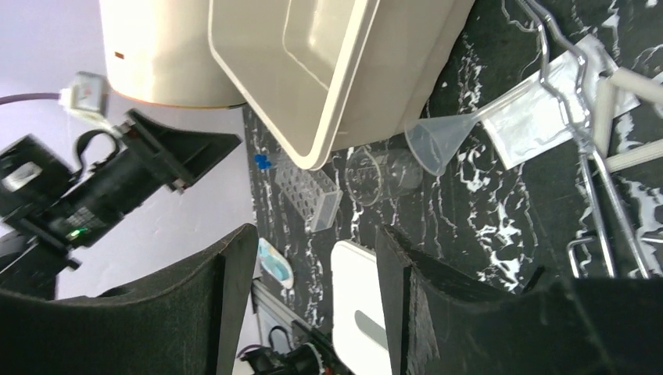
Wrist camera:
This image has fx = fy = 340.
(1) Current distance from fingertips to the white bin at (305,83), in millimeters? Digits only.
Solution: 310
